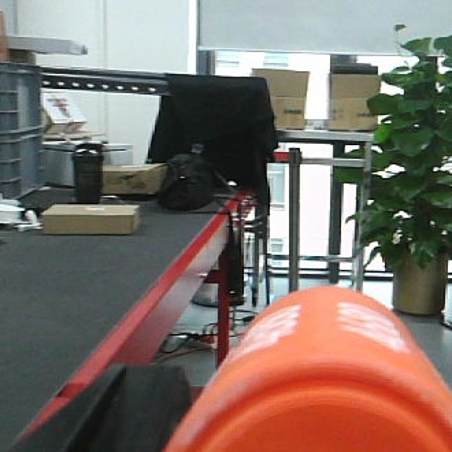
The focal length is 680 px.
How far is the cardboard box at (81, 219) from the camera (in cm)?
156.8
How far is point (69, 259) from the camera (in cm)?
135.9
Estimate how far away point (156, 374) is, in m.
0.11
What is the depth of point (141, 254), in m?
1.42
